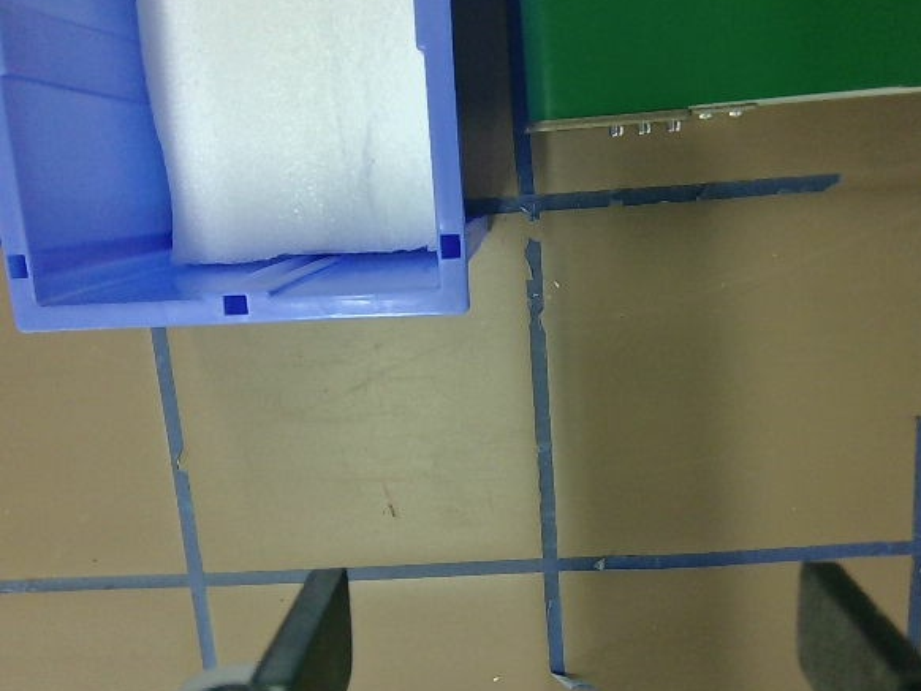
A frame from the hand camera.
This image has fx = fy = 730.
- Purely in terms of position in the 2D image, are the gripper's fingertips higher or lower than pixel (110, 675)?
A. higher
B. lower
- A
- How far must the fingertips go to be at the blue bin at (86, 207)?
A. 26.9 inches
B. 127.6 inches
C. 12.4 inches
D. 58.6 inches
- C
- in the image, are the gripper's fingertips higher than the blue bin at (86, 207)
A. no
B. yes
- A
